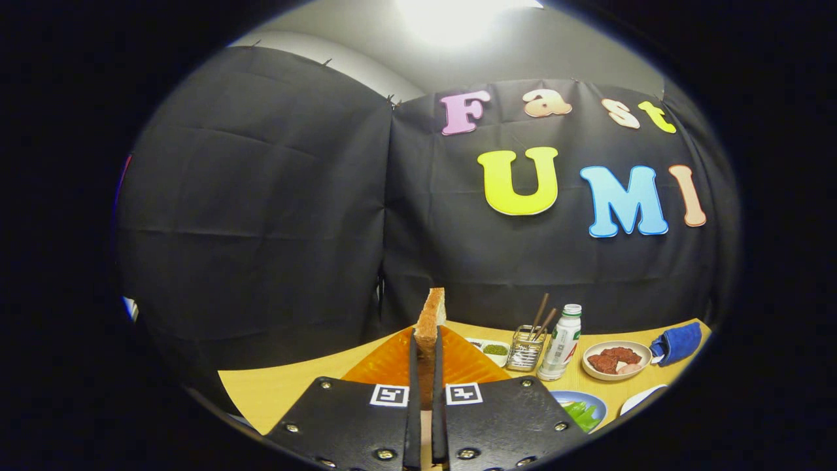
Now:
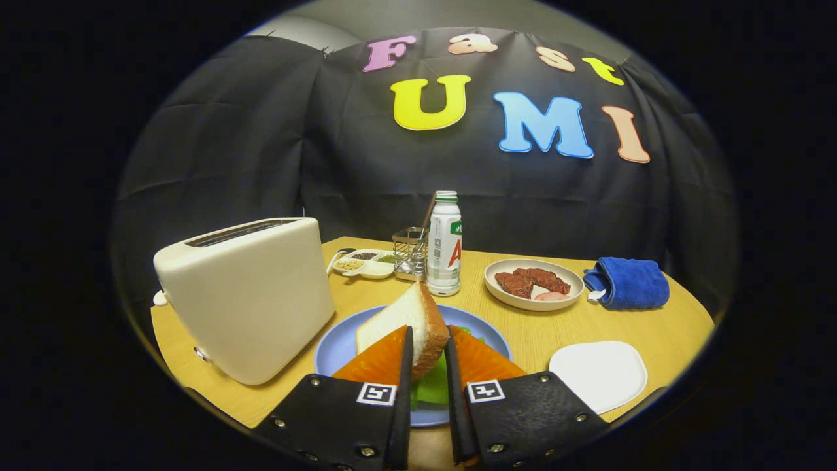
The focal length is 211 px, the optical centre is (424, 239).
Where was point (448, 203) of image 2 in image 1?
[574, 317]
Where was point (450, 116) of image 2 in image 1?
[543, 200]
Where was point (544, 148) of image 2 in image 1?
[628, 229]
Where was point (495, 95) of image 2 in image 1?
[582, 172]
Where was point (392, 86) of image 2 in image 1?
[479, 158]
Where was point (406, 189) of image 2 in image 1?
[502, 279]
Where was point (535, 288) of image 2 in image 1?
[618, 364]
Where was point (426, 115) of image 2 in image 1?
[519, 198]
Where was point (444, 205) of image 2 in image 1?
[570, 319]
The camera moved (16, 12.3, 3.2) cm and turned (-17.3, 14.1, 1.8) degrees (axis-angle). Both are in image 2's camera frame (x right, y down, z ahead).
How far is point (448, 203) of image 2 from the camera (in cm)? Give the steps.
Match in image 1: (574, 317)
Lens distortion: too large to triangulate
Depth ≈ 34.9 cm
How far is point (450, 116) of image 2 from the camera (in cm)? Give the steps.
Match in image 1: (543, 200)
Lens distortion: too large to triangulate
Depth ≈ 61.7 cm
